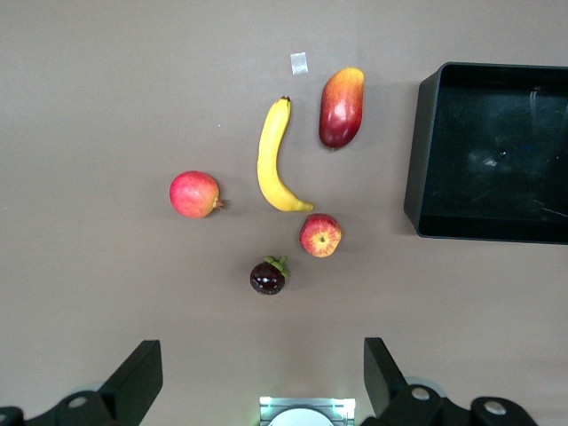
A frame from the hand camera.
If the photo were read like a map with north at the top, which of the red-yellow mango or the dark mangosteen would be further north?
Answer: the red-yellow mango
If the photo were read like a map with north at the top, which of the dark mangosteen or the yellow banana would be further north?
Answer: the yellow banana
